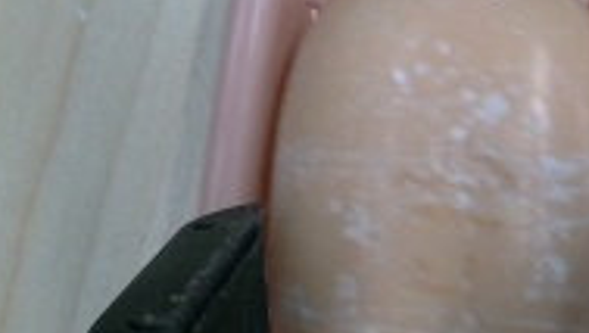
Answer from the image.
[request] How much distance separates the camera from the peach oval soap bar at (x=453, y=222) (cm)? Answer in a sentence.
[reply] The peach oval soap bar at (x=453, y=222) sits about 9.6cm away.
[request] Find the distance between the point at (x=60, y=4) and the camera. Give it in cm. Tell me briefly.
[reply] Maybe 15.6cm.
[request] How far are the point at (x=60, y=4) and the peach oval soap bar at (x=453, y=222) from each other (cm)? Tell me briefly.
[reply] Around 10.2cm.
